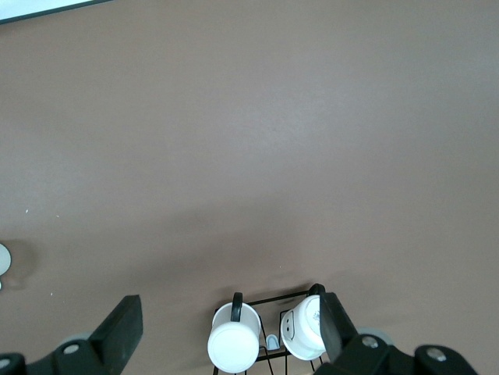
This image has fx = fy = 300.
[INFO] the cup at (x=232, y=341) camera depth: 19.1 in
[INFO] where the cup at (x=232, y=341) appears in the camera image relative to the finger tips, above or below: below
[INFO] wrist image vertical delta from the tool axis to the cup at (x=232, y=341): 8.8 in down
